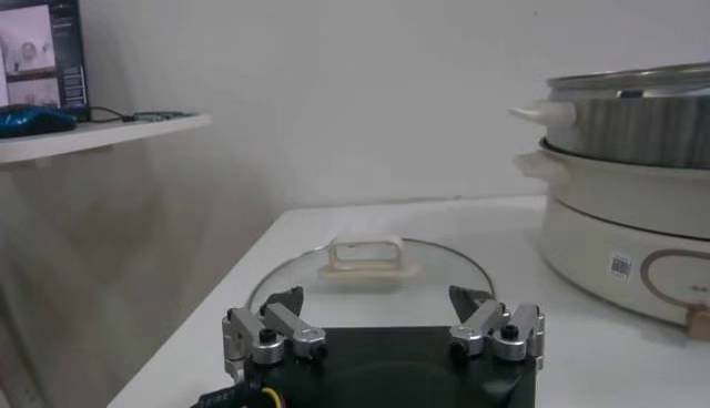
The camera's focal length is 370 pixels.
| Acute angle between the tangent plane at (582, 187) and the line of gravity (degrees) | 4 degrees |
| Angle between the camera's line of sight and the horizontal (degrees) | 18 degrees |
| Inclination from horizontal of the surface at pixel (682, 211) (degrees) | 89 degrees |
